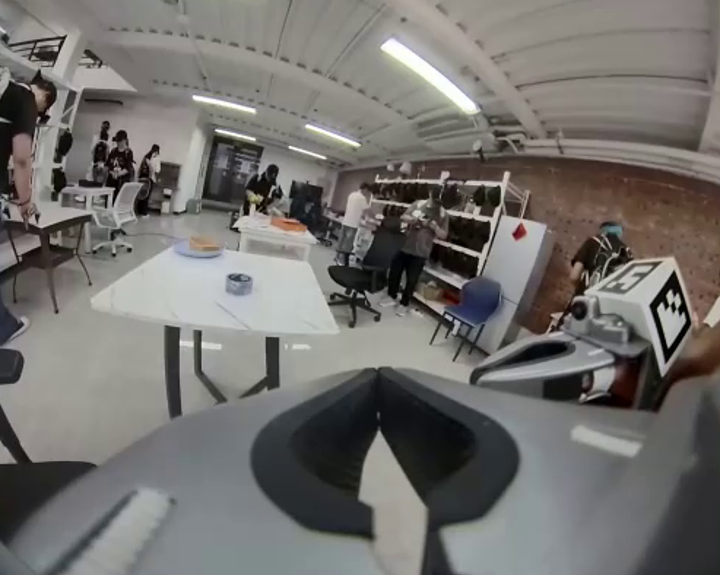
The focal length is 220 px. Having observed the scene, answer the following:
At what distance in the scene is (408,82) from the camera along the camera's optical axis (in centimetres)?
205.9

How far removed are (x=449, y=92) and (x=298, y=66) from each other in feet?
6.877

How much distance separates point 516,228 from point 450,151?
2127mm

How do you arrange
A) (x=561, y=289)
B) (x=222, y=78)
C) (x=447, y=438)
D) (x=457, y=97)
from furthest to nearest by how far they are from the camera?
1. (x=222, y=78)
2. (x=561, y=289)
3. (x=457, y=97)
4. (x=447, y=438)

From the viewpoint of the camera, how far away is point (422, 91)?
215.6 cm

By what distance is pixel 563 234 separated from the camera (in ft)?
6.336

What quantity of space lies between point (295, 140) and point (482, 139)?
454.5cm

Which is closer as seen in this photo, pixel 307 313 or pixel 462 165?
pixel 307 313

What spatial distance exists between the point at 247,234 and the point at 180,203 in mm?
5124

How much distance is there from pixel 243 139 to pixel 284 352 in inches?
229.59

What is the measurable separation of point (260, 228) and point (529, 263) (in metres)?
2.454

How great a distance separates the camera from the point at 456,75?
5.248 feet

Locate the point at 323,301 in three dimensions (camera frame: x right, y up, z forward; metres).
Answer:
(-0.135, -0.053, 0.816)

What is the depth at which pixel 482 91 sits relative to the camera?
1697 mm

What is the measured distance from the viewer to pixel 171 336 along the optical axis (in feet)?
2.055

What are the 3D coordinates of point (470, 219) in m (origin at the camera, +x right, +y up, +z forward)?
(1.337, 0.799, 2.388)

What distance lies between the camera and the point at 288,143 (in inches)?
190.85

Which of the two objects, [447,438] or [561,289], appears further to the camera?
[561,289]

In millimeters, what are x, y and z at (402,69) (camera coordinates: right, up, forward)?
(480, 2532, 1825)

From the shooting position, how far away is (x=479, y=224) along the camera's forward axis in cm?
226.1

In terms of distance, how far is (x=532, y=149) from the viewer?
193.0 cm

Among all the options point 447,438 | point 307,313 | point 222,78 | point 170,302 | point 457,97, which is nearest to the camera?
point 447,438

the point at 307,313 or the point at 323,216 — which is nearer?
the point at 307,313
